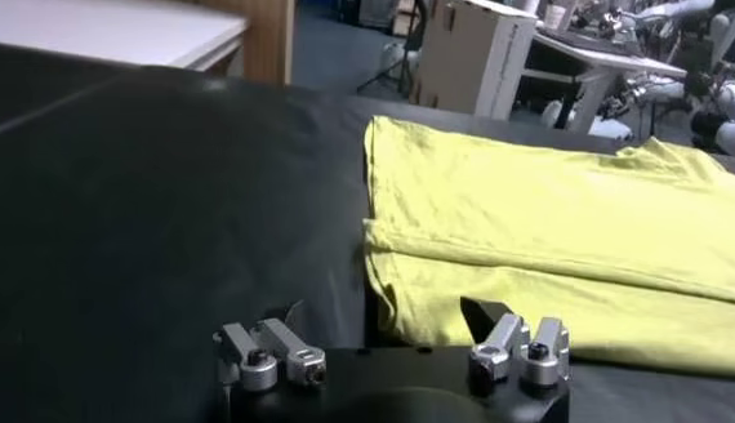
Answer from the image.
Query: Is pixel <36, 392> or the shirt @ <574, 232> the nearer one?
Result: Pixel <36, 392>
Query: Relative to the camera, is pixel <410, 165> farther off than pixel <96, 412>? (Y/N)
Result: Y
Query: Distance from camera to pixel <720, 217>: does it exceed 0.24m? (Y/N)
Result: Y
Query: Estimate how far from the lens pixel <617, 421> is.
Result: 0.212m
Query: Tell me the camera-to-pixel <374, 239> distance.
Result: 0.298m
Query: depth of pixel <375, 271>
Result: 0.271m
